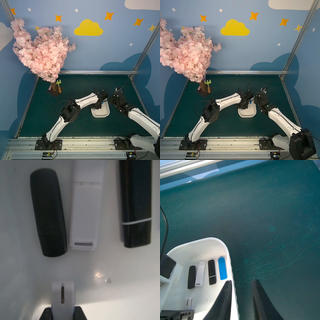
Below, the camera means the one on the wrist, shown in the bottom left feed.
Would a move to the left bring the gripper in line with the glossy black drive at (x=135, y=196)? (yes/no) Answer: no
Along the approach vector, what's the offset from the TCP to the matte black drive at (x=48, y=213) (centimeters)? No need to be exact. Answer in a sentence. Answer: For the fingertips to be even with the matte black drive at (x=48, y=213), the arm must advance 1 centimeter.
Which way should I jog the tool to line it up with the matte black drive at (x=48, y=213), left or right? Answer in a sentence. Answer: The matte black drive at (x=48, y=213) is positioned to the gripper's left.
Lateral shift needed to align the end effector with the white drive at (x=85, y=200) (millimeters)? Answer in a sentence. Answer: The TCP must translate sideways to align with the white drive at (x=85, y=200), by 14 millimeters to the right.
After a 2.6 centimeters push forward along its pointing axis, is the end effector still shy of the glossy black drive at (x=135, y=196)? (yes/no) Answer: no
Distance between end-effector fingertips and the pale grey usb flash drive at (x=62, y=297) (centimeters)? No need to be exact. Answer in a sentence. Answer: Measured at the fingertips, my distance to the pale grey usb flash drive at (x=62, y=297) is 2 centimeters.
